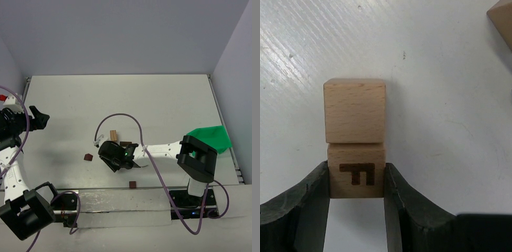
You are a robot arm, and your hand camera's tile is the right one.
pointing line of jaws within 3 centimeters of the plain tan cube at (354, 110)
No.

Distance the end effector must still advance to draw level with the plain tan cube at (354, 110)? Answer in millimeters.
7 millimeters.

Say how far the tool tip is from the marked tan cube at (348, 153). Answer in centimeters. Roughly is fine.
2 centimeters.

